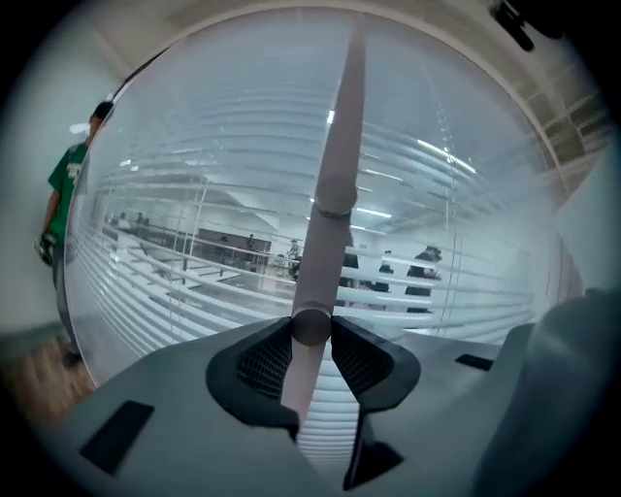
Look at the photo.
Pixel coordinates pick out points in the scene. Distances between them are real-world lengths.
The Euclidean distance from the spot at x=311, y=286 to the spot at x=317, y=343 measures 4.3cm.
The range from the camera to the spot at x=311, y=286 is 10.9cm.
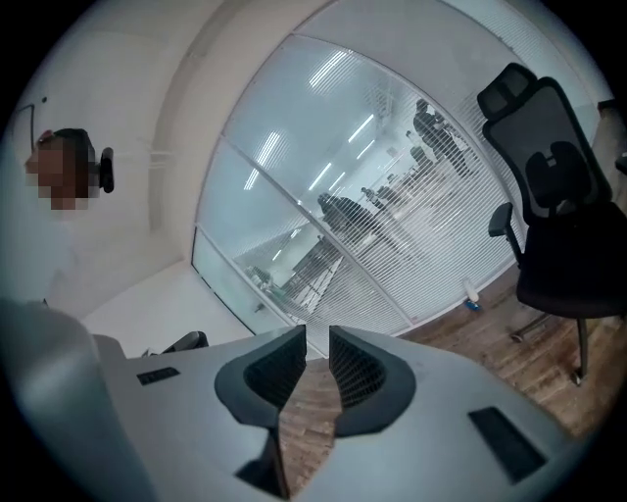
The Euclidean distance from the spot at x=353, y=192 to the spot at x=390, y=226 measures 29.5cm.
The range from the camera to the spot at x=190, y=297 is 168.4cm.
